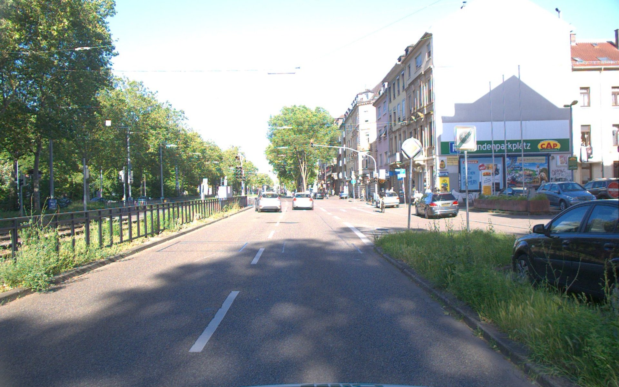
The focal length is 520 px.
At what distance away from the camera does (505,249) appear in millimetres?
11452

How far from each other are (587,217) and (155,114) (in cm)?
7793

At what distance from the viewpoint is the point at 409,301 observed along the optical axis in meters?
7.23

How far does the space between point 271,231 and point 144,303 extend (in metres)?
12.2

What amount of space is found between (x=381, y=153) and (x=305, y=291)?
63.3 metres

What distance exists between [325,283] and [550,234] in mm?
3596

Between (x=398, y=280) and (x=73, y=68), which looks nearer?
(x=398, y=280)

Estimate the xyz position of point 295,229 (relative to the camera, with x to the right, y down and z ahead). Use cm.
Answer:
(-75, 147, 2066)

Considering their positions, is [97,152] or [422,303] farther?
[97,152]

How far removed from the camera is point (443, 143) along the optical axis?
4363 centimetres

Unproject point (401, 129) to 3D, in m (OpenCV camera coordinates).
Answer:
(9.50, -6.36, 56.74)

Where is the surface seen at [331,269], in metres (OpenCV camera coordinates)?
(0.32, 1.46, 10.13)

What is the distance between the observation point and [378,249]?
13.4 meters

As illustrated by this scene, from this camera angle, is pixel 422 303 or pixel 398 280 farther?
pixel 398 280

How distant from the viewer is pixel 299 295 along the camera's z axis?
7.55m

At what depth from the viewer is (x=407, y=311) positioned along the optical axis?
6632mm

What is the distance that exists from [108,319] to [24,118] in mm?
45380

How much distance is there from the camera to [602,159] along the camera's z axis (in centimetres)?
4954

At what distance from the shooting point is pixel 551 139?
44.0 meters

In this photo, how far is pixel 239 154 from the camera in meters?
46.0

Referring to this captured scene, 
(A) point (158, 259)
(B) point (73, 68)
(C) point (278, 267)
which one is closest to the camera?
(C) point (278, 267)

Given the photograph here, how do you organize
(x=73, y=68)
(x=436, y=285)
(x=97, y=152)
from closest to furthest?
(x=436, y=285)
(x=73, y=68)
(x=97, y=152)

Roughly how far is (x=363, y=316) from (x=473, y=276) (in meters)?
1.41
